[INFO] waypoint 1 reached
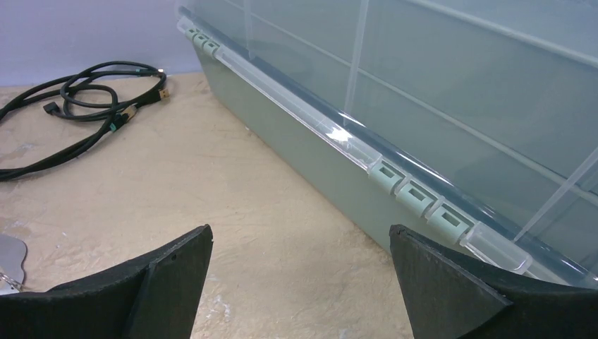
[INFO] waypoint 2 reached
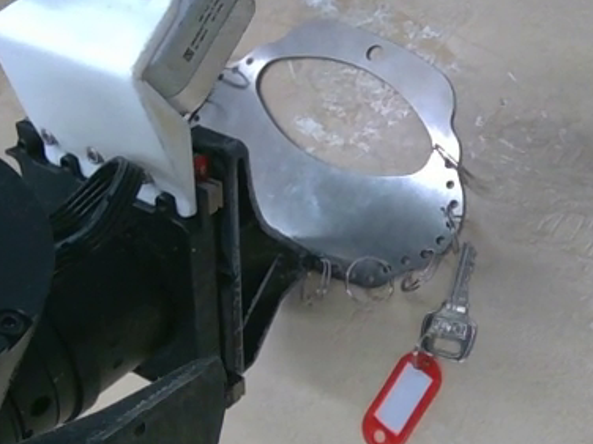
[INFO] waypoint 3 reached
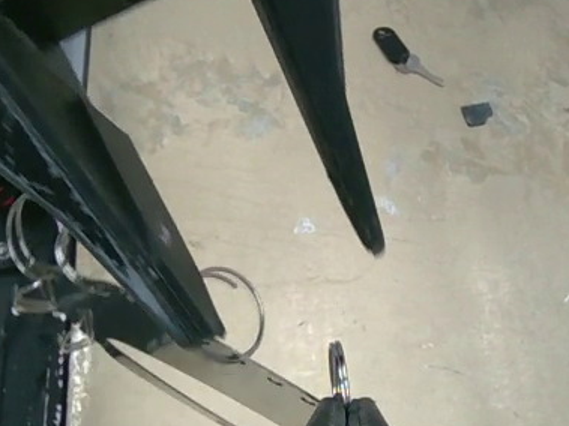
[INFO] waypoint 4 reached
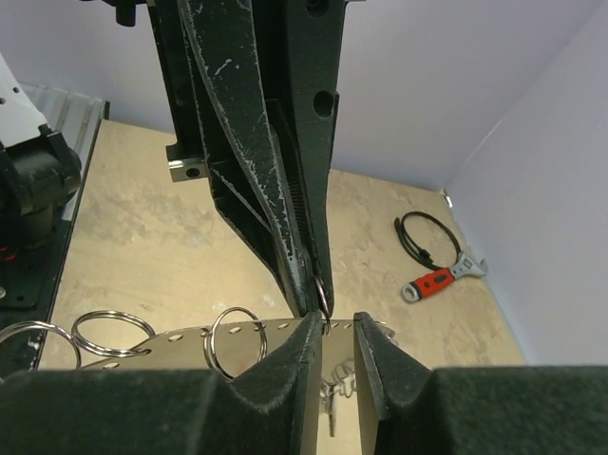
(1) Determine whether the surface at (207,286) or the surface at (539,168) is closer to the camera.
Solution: The surface at (207,286)
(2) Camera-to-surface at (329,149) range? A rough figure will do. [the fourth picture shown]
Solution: 156 mm
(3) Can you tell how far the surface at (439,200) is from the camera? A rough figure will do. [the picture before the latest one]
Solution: 537 mm
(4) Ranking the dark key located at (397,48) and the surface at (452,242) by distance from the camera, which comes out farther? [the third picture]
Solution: The dark key located at (397,48)
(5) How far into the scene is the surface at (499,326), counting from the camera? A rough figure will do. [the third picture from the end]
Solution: 287 mm
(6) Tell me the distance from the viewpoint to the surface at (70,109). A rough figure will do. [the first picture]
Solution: 399 mm
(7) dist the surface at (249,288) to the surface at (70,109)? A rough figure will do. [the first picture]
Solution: 354 mm
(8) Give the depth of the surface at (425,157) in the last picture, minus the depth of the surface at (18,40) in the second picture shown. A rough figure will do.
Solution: 717 mm
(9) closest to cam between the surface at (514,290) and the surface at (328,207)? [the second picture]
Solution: The surface at (514,290)
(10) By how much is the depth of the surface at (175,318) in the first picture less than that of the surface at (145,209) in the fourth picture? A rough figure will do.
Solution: 504 mm
